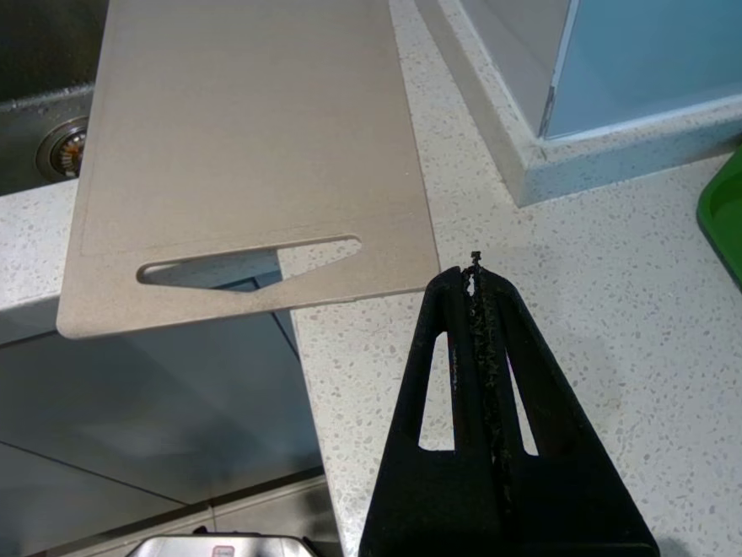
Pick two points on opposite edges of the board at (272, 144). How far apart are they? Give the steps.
Actual size ≈ 26.0 cm
Edge pixels: (82, 171), (412, 125)
Apparent size = √((412 − 82)² + (171 − 125)²) = 333 px
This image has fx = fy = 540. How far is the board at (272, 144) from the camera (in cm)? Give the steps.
Depth = focal length × actual size / apparent size = 540 × 26.0 / 333 = 42.2 cm
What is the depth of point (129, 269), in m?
0.382
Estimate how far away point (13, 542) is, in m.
0.935
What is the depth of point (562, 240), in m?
0.393
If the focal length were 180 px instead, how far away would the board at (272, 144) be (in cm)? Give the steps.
Depth = focal length × actual size / apparent size = 180 × 26.0 / 333 = 14.1 cm
